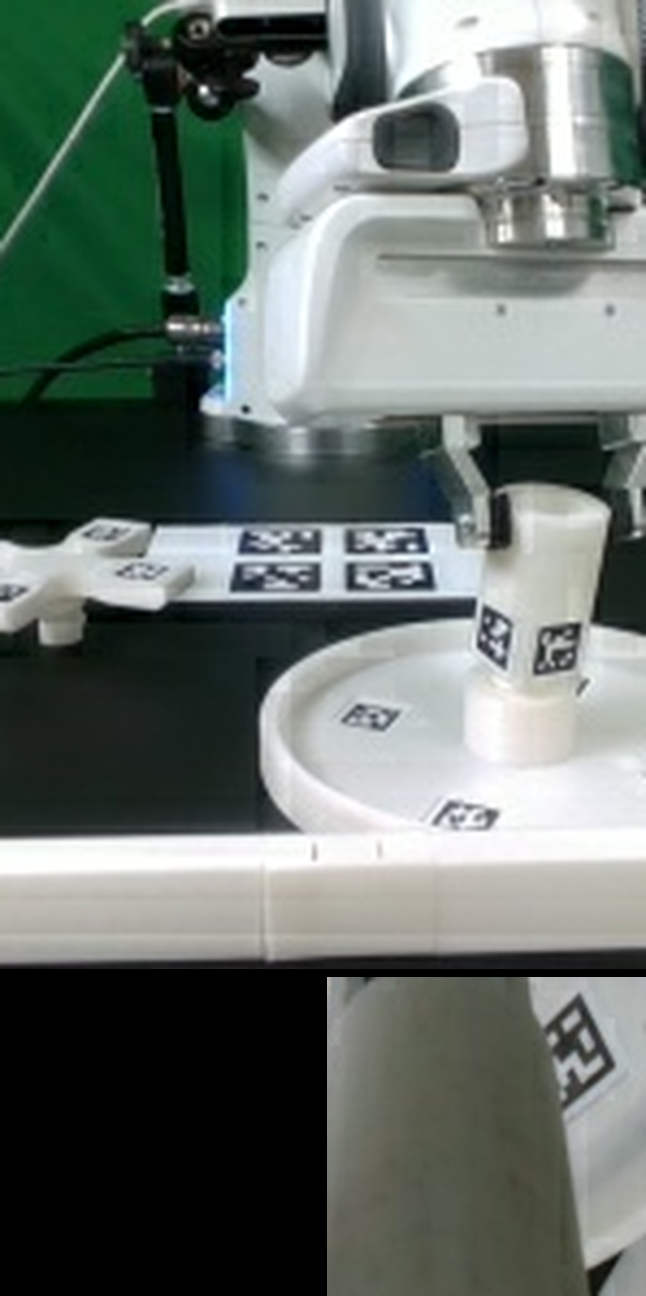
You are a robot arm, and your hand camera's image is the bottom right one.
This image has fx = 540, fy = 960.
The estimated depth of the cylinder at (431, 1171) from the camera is 73mm.
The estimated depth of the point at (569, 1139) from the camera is 187mm.
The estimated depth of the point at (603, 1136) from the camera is 185mm.
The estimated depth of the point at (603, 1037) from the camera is 169mm.
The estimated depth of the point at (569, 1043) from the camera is 170mm.
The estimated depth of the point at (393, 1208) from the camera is 71mm.
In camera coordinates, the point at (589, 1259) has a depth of 194mm.
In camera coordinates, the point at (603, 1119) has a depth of 183mm.
